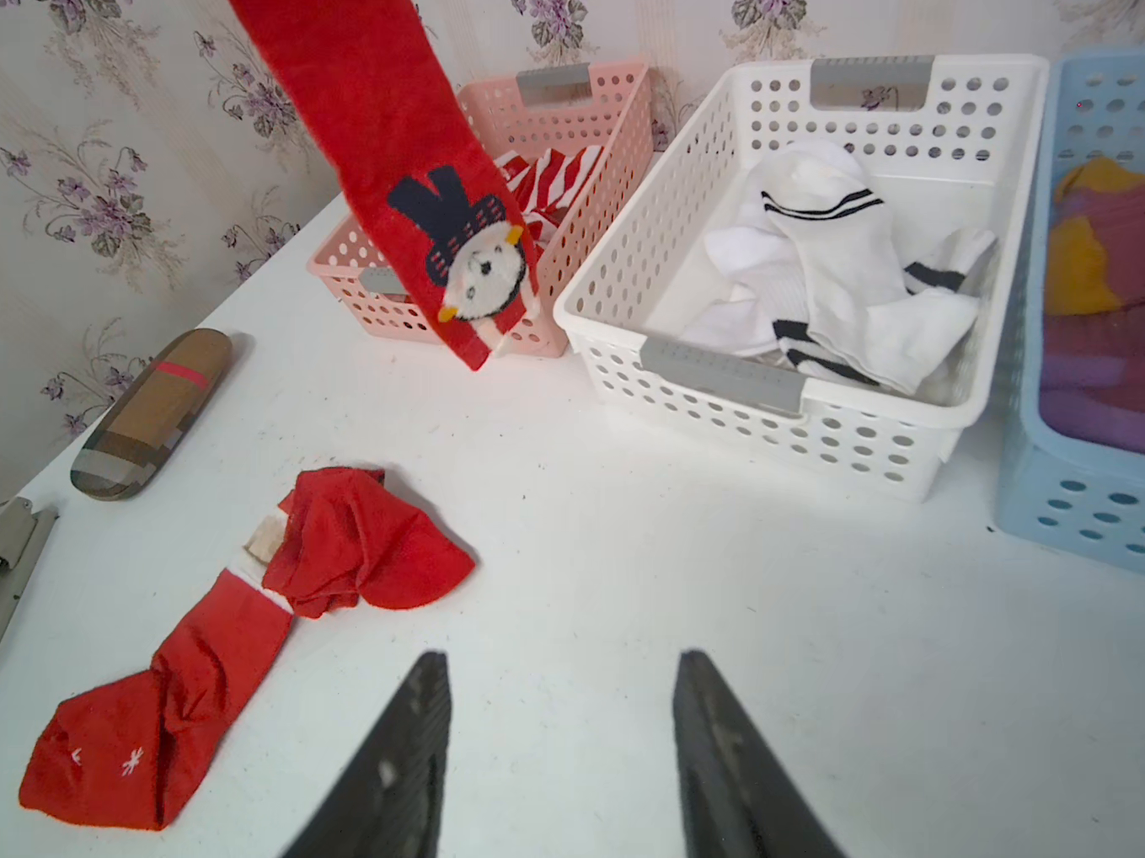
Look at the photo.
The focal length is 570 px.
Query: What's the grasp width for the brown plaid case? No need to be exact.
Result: about 6cm
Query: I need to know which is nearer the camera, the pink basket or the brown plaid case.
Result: the brown plaid case
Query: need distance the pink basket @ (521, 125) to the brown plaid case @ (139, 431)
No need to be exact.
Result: about 45cm
